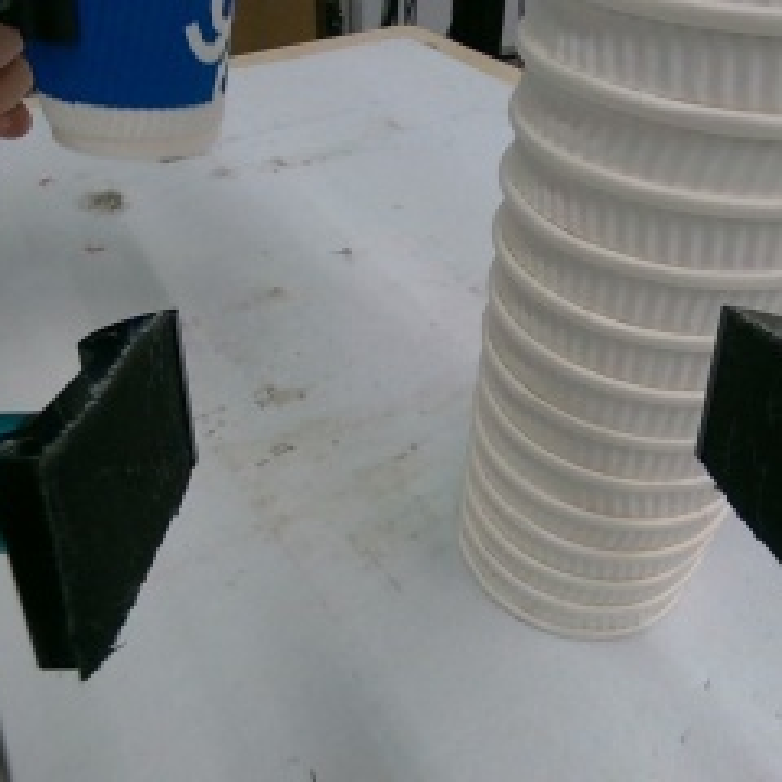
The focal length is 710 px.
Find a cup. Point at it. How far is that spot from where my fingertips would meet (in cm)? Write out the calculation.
Where the fingertips would meet: pixel (446, 431), depth ≈ 11.2 cm
Cup: pixel (135, 79), depth ≈ 21.8 cm
Forward = object depth - fingertip depth = 21.8 - 11.2 = 10.6 cm
Right of the fingertips ≈ -8.8 cm
Down from the fingertips ≈ -10.3 cm
Straight-line distance = √(forward² + right² + down²) = √(10.6² + (-8.8)² + (-10.3)²) = 17.2 cm
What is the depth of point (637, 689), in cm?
20.8
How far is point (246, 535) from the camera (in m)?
0.247
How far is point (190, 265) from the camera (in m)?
0.373
